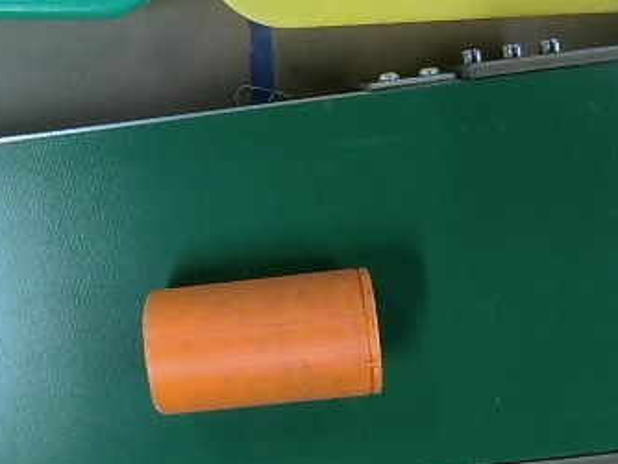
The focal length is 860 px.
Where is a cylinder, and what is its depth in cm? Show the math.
Location: (274, 341)
Edges: (144, 355), (378, 330)
Size in the image = √((378 − 144)² + (355 − 330)²) = 235 px
Physical size ≈ 8.2 cm
Depth = focal length × physical size / size in the image = 860 × 8.2 / 235 = 30.0 cm
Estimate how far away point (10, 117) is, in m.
0.389
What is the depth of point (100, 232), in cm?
32.8
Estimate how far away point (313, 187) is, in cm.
32.2
